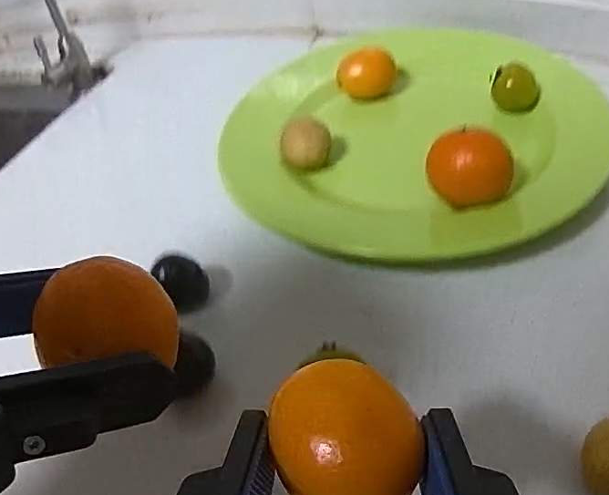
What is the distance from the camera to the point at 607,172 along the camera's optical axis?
23.2 cm

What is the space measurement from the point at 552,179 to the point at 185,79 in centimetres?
29.8

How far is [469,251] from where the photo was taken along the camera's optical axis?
0.22m

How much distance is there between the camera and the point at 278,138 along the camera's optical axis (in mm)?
315

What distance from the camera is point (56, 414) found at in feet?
0.34

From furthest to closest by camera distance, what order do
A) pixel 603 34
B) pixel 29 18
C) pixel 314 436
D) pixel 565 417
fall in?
pixel 29 18 > pixel 603 34 > pixel 565 417 > pixel 314 436

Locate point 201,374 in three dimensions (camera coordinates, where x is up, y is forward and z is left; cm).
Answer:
(-4.8, 20.8, 3.9)

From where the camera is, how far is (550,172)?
24.9 centimetres

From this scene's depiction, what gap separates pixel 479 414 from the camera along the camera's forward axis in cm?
18.7

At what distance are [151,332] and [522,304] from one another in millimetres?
152

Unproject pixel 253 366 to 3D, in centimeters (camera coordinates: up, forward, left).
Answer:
(-4.8, 22.2, 2.1)

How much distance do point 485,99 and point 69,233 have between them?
26.0 centimetres

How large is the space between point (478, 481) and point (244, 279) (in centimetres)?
18.3

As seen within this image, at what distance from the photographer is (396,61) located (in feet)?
1.17

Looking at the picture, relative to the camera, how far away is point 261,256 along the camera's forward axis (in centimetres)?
26.7

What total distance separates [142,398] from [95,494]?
0.341 feet

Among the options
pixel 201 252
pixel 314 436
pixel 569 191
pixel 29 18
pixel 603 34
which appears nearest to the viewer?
pixel 314 436

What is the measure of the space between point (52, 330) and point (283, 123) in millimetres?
225

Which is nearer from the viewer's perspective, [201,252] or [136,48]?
[201,252]

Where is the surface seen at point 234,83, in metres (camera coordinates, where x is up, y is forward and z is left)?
(0.122, 0.404, 0.053)

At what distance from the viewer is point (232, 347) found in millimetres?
232

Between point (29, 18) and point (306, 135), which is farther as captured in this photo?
point (29, 18)

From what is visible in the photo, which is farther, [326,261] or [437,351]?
[326,261]
